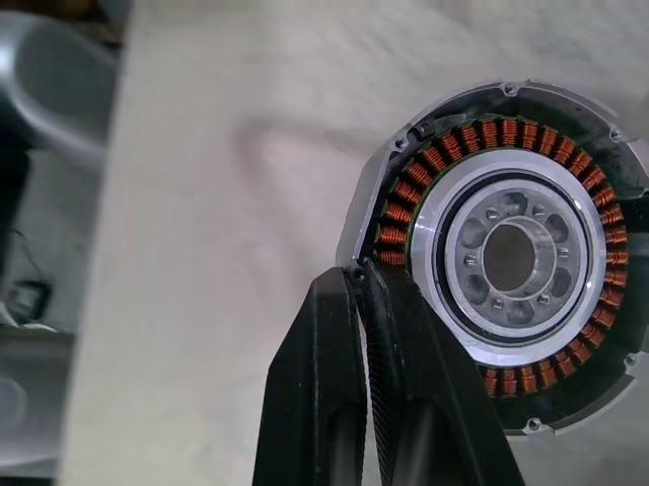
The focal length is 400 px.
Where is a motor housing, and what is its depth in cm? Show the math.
Location: (506, 259)
Edge pixels: (410, 123), (642, 351)
Span in the image = sqrt((642 - 410)^2 + (351 - 123)^2) = 325 px
Physical span ≈ 8.7 cm
Distance = focal length * physical span / span in the image = 400 * 8.7 / 325 = 10.7 cm
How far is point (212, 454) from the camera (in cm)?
14.8
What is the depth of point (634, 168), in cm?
11.1
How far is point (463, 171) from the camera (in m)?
0.104
